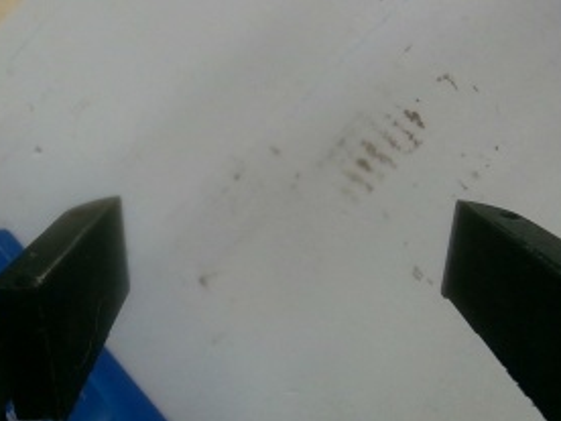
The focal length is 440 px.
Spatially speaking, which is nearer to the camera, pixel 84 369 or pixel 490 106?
pixel 84 369

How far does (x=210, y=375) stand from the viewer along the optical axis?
0.991ft

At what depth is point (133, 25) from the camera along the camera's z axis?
1.016ft

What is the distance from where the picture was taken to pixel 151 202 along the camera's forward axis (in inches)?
12.04

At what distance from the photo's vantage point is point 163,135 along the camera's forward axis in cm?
30.7

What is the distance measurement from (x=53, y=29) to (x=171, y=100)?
4.19 inches

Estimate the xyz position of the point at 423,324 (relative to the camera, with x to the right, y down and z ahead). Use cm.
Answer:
(9.4, 7.5, 30.0)

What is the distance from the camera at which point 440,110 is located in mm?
303

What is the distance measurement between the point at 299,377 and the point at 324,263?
79 millimetres

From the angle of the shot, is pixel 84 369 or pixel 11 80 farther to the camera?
pixel 11 80

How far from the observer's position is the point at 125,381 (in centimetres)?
29.4

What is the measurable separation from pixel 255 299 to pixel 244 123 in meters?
0.122

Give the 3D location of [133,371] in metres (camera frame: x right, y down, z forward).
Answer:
(-0.105, 0.114, 0.303)

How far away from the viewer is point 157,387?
11.91 inches

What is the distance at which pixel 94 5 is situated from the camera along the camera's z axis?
1.020 ft

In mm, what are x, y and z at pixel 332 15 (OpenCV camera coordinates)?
(35, -134, 306)

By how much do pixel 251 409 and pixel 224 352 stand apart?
0.139 ft

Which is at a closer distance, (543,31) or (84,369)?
(84,369)

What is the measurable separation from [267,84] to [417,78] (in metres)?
0.101

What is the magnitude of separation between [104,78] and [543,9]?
0.301m

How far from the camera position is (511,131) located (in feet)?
0.988
